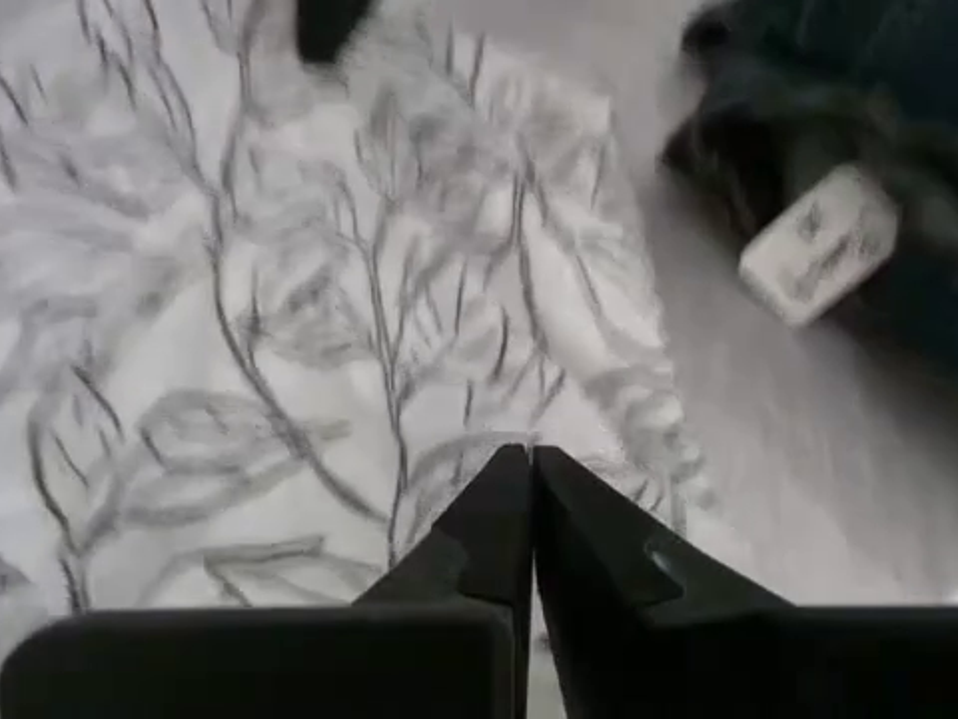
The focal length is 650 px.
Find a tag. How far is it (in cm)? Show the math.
Pixel: (829, 242)
Edges: (791, 209), (858, 285)
Apparent size = √((858 - 791)² + (285 - 209)²) = 101 px
Physical size ≈ 3.7 cm
Depth = focal length × physical size / apparent size = 650 × 3.7 / 101 = 23.8 cm
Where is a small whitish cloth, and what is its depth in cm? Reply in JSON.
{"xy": [234, 282], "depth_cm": 21.4}
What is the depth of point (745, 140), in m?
0.236
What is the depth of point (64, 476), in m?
0.170
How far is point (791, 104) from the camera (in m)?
0.218
